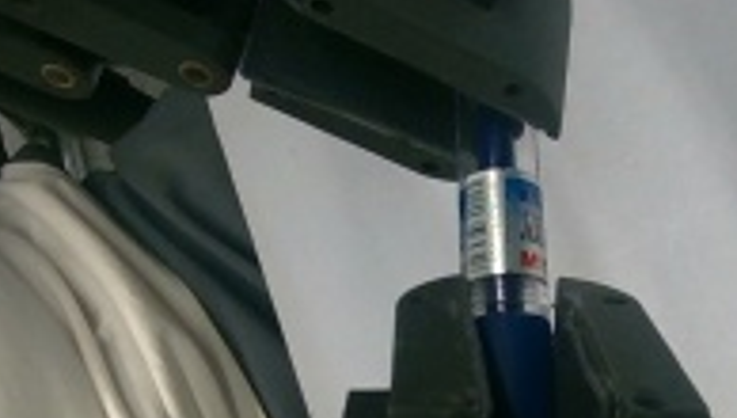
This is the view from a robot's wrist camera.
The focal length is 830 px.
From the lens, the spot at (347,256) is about 9.5 inches away.
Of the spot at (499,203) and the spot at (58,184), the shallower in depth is the spot at (499,203).
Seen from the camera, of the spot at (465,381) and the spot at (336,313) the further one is the spot at (336,313).
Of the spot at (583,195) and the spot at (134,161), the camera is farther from the spot at (134,161).
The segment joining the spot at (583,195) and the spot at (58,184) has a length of 10.7 inches.
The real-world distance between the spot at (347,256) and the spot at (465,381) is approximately 6.6 inches.
